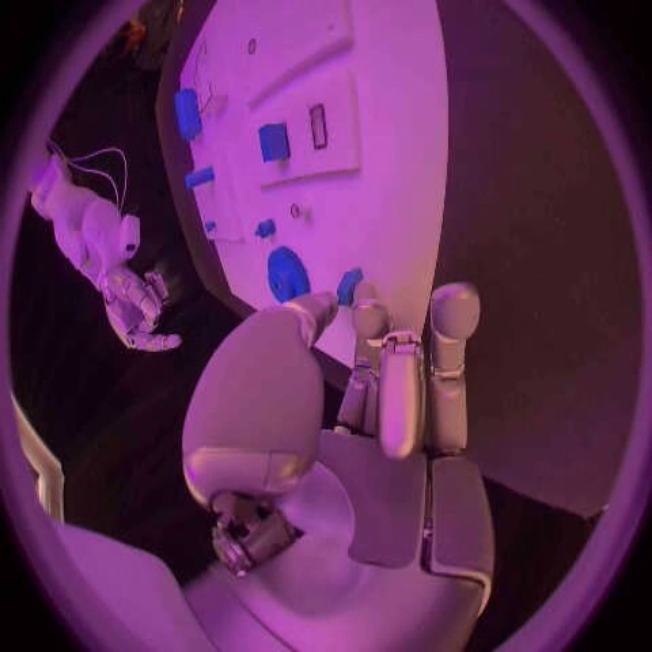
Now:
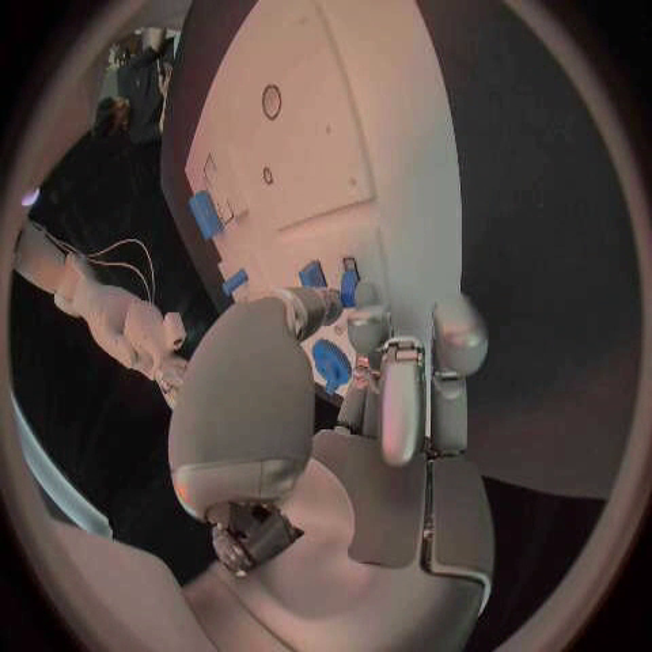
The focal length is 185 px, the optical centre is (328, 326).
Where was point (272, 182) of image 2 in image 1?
[254, 52]
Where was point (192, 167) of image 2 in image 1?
[186, 68]
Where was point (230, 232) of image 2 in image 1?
[207, 130]
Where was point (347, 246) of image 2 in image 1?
[317, 98]
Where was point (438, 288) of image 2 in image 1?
[420, 139]
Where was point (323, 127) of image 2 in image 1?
out of view
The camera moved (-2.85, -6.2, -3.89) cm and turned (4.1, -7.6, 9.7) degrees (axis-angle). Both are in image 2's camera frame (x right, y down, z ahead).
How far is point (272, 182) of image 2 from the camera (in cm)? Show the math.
In image 1: (254, 52)
Lens distortion: too large to triangulate
Estimated depth: about 13.8 cm
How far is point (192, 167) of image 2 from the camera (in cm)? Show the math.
In image 1: (186, 68)
Lens distortion: too large to triangulate
Estimated depth: about 21.3 cm
